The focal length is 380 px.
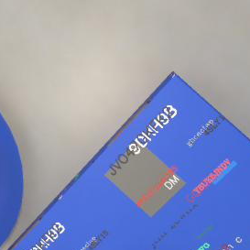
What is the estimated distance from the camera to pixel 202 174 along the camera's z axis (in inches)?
10.21

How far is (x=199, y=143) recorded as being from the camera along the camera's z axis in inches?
10.07

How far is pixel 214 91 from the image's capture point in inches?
11.56

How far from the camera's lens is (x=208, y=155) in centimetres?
25.7

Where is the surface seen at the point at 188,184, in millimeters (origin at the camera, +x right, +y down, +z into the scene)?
(42, 40, 261)

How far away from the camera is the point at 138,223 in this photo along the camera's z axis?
0.884 ft

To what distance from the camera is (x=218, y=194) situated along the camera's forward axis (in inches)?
10.27

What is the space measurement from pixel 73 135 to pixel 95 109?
2.8cm

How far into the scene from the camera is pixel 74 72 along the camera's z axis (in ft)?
0.985

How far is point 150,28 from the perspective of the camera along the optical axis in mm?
289

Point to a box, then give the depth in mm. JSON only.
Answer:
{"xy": [185, 211], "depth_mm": 265}

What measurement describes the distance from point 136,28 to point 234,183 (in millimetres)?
131

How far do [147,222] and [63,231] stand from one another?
0.061 metres

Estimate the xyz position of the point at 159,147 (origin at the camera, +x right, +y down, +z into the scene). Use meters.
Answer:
(0.023, 0.015, 0.259)
